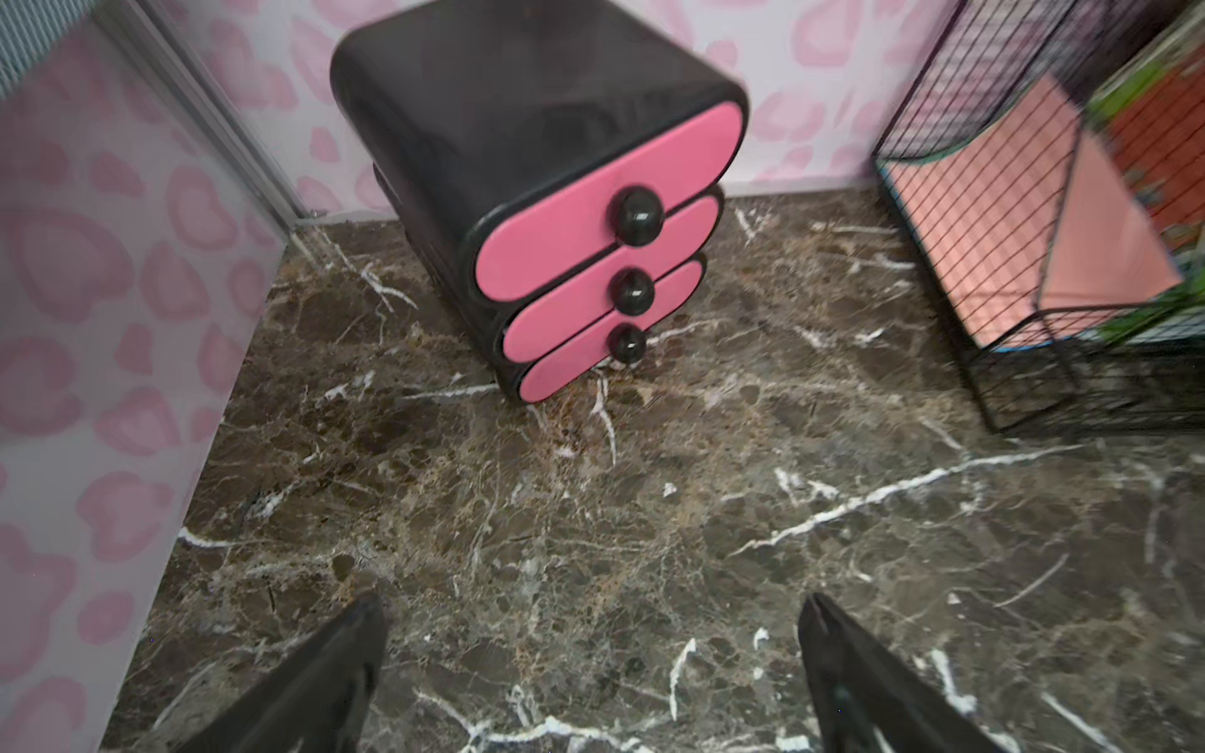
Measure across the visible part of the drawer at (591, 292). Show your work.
Actual size ≈ 18.0 cm
Opposite edges: (503, 351), (720, 208)
Size in pixels = √((720 - 503)² + (351 - 208)²) = 260 px
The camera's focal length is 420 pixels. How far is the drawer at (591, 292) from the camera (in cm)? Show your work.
Depth = focal length × actual size / size in pixels = 420 × 18.0 / 260 = 29.1 cm
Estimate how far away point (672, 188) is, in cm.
24.5
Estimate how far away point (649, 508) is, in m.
0.309
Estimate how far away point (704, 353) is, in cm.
36.5
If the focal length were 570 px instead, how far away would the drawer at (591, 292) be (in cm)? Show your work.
Depth = focal length × actual size / size in pixels = 570 × 18.0 / 260 = 39.5 cm
